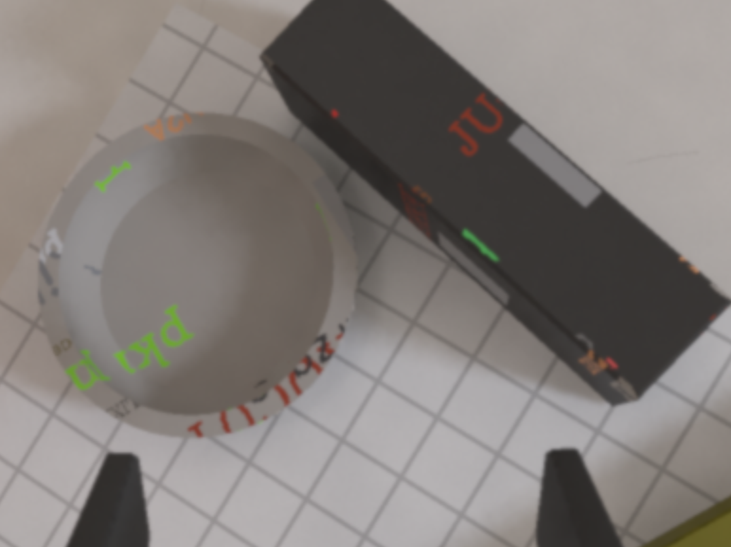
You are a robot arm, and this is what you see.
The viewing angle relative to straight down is 12°.
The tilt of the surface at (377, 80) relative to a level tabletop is 0°.
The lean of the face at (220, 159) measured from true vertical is 39°.
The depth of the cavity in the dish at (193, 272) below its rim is 0.009 m.
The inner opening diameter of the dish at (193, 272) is 0.051 m.
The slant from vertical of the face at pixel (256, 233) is 90°.
